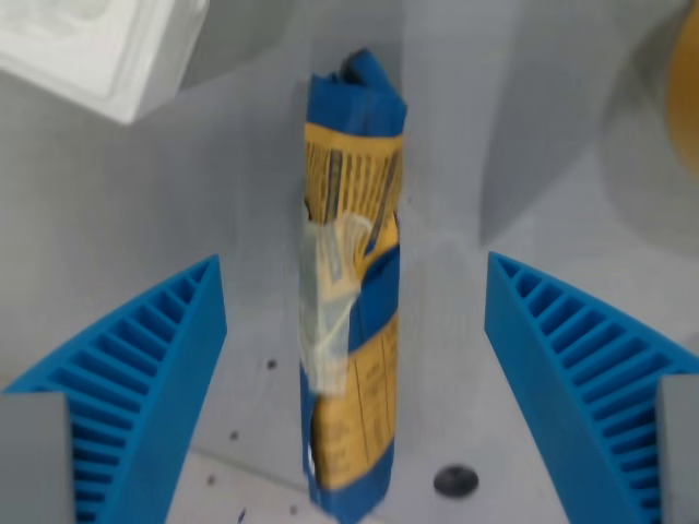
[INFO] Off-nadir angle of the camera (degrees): 24
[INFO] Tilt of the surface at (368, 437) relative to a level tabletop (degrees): 47
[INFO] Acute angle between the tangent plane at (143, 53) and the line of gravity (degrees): 55
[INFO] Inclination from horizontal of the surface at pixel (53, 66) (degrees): 4
